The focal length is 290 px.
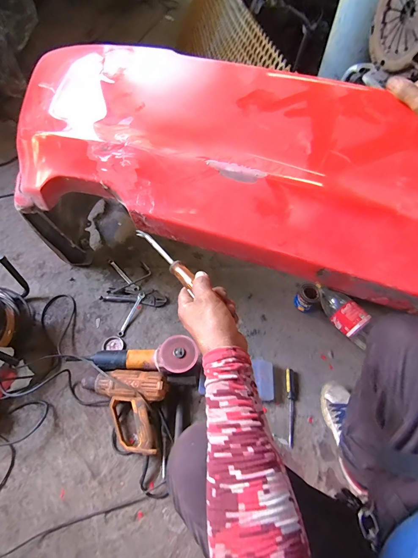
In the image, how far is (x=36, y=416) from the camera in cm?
76.0

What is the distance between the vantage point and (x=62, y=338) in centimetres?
89.7

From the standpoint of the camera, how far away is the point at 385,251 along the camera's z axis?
42.6 cm

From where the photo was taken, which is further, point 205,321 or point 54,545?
point 54,545

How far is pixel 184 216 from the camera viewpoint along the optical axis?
0.486m

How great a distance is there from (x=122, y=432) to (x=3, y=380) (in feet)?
1.091

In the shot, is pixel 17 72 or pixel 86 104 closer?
pixel 86 104

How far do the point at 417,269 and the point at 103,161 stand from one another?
52.9 centimetres

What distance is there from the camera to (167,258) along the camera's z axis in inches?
17.69

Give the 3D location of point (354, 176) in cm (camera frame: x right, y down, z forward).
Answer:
(21.0, -14.8, 42.1)

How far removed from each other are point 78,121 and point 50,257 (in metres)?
0.689

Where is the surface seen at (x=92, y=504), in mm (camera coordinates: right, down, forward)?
(-272, 527, 681)

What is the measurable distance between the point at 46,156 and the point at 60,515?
78.1 centimetres

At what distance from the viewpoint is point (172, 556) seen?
0.620 m

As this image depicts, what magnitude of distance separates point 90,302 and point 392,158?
0.896 metres

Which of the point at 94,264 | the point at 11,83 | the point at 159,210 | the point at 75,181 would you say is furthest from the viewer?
the point at 11,83

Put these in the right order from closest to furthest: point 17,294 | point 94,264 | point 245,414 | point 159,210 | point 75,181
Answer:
point 245,414, point 159,210, point 75,181, point 17,294, point 94,264

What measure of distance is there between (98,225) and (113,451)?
848 millimetres

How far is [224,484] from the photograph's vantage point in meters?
0.274

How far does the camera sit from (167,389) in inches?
31.44

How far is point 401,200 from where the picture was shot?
16.19 inches

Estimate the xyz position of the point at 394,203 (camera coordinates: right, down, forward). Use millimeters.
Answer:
(263, -107, 411)

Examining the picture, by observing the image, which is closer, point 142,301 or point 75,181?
point 75,181
